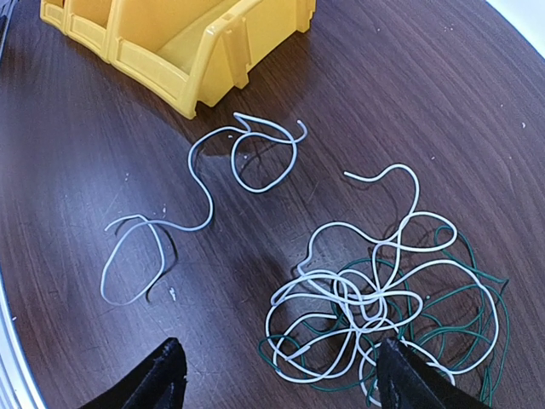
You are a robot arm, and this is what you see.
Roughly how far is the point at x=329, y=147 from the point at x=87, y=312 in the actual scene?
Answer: 23.0 centimeters.
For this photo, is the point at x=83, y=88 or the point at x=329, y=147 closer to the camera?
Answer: The point at x=329, y=147.
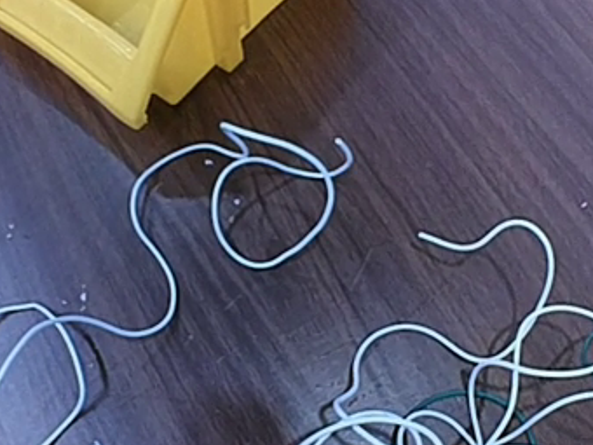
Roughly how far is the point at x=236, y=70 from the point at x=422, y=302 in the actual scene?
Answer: 13.1 centimeters.
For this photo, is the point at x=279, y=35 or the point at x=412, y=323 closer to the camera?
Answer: The point at x=412, y=323.
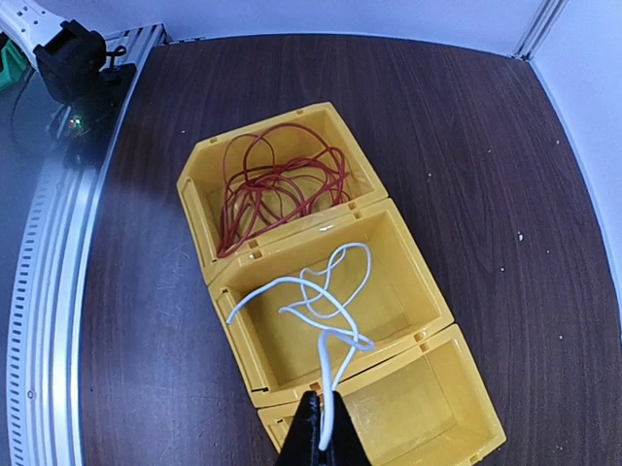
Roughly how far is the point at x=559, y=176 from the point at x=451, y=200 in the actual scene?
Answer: 21.1 centimeters.
